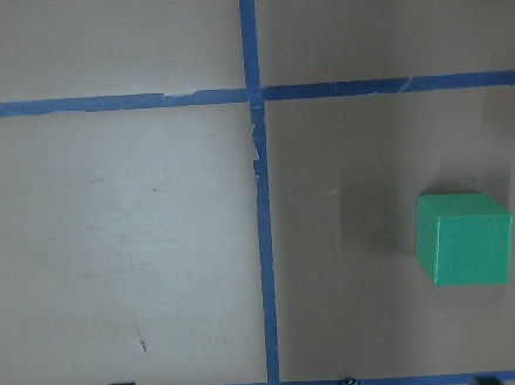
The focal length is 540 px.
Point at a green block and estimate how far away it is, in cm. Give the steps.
Position in the image: (465, 230)
Edges: (416, 239), (512, 239)
Size in the image = 512 - 416 = 96 px
Real size ≈ 6.5 cm
Distance = focal length * real size / size in the image = 540 * 6.5 / 96 = 36.6 cm
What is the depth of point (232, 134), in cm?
38.3
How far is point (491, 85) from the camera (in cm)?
37.2
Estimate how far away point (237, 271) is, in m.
0.415
